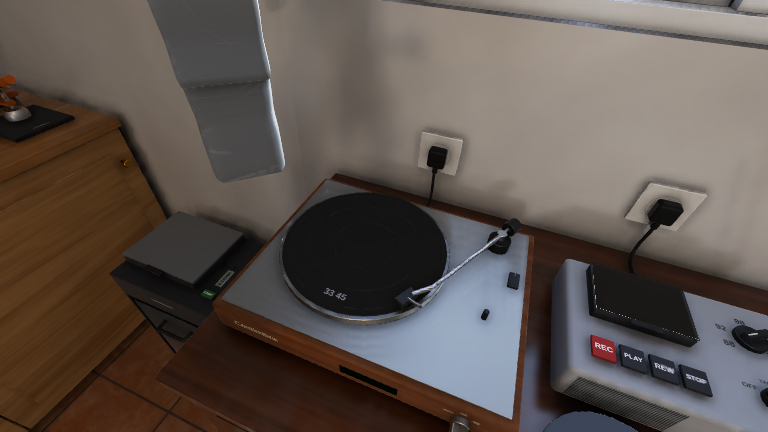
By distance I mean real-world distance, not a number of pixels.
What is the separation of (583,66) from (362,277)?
457mm

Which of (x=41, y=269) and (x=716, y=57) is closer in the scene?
(x=716, y=57)

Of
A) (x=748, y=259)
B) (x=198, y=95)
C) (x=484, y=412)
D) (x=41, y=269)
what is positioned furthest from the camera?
(x=41, y=269)

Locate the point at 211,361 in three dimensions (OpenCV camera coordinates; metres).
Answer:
(-0.243, 0.205, 0.471)

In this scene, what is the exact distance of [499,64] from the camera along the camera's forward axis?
0.543 metres

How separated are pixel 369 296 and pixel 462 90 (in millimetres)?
390

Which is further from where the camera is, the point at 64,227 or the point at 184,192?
the point at 184,192

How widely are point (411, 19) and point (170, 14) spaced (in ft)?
1.807

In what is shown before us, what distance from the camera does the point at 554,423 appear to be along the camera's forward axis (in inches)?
15.68

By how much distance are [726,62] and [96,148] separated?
54.30 inches

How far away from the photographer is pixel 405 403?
17.39 inches

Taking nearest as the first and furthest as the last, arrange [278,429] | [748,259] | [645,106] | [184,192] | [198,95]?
[198,95], [278,429], [645,106], [748,259], [184,192]

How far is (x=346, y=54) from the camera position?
0.628m

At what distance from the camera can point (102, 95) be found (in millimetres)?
977

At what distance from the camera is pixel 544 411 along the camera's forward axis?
0.442m

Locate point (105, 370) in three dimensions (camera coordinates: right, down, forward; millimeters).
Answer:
(-998, 554, 1200)

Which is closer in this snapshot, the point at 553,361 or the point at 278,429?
the point at 278,429

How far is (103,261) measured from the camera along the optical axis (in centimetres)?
106.7

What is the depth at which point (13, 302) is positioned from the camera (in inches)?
34.43

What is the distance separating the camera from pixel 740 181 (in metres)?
0.521

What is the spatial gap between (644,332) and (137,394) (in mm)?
1457

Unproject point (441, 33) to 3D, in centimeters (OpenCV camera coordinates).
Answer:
(9.4, -29.8, 54.6)

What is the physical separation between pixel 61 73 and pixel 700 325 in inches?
62.53
